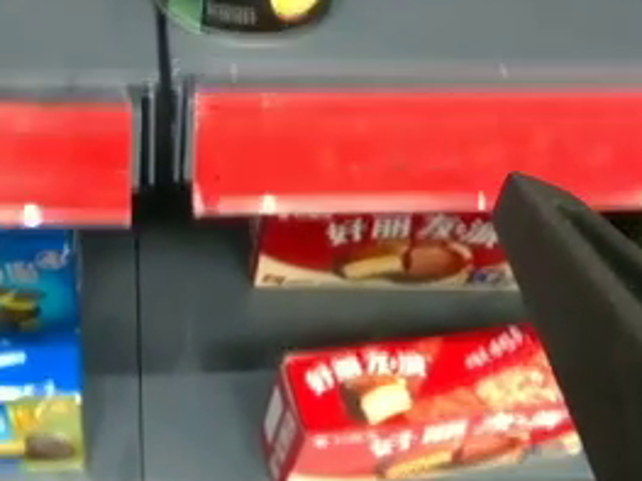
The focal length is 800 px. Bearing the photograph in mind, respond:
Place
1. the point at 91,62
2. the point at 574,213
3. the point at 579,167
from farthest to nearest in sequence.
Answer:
the point at 579,167, the point at 91,62, the point at 574,213

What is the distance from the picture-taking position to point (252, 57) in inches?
9.87

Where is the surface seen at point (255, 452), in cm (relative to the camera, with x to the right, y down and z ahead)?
(-4.6, 14.2, 54.2)

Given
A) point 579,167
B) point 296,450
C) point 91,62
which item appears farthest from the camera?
point 296,450

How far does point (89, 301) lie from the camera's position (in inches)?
22.86

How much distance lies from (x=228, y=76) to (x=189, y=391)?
0.35m

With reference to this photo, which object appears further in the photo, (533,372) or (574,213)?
(533,372)

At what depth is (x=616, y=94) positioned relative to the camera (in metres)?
0.27

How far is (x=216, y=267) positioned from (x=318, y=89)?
1.241ft

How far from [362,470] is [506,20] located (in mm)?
327

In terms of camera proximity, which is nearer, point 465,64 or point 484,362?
point 465,64

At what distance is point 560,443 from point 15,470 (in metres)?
0.35

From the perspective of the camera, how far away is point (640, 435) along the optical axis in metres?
0.10

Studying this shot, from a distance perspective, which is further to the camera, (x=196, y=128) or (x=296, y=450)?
(x=296, y=450)

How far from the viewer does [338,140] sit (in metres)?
0.26

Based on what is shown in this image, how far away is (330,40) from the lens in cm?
26.0

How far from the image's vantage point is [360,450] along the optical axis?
49.7 centimetres

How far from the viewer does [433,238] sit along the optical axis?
58.5 centimetres

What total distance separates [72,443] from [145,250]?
0.18m

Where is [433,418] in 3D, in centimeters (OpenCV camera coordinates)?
(6.1, 10.3, 49.1)

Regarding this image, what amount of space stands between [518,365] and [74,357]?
10.49 inches

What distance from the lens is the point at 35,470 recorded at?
50.2 centimetres

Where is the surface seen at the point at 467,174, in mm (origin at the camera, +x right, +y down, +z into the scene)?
(45, -21, 274)
